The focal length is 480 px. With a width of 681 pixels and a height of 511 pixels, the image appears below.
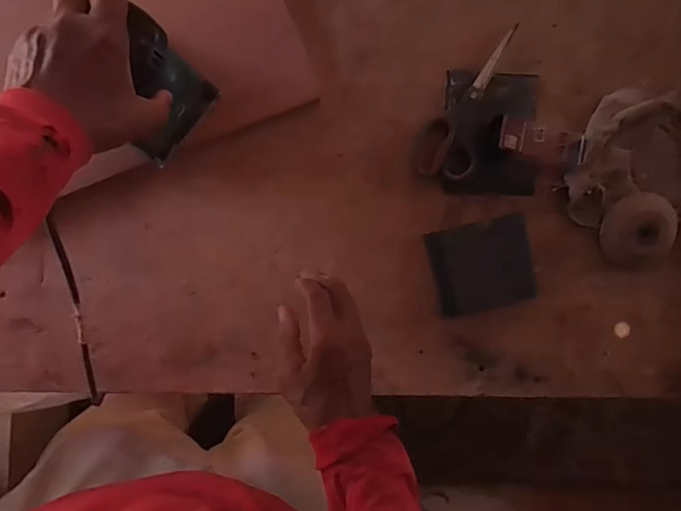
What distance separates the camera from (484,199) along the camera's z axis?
22.63 inches

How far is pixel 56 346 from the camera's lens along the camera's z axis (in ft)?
1.786

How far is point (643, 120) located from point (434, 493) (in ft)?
4.039

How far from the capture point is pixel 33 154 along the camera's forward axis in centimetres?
30.1

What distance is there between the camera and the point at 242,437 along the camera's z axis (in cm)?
68.6

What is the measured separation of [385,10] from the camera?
0.554 metres

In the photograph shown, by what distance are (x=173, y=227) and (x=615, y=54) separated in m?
0.561

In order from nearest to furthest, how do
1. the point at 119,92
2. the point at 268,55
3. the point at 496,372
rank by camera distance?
1. the point at 119,92
2. the point at 268,55
3. the point at 496,372

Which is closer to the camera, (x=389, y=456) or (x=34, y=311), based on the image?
(x=389, y=456)

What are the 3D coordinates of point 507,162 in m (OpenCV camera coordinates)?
(0.190, -0.106, 0.554)

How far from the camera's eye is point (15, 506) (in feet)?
1.593

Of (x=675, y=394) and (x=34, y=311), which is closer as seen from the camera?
(x=34, y=311)

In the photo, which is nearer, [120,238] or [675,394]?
[120,238]

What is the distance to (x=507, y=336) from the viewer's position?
59.2 cm

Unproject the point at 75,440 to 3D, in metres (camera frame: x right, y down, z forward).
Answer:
(-0.315, 0.220, 0.576)

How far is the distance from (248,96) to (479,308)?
35.6cm

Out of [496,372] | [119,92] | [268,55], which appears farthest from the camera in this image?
[496,372]

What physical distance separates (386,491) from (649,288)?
0.428m

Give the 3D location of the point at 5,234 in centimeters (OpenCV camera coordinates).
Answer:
(-20.1, -1.3, 29.1)

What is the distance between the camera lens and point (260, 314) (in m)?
0.555

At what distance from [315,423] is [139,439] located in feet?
1.009

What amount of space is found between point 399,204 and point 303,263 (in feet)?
0.424

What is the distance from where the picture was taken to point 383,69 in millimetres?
556
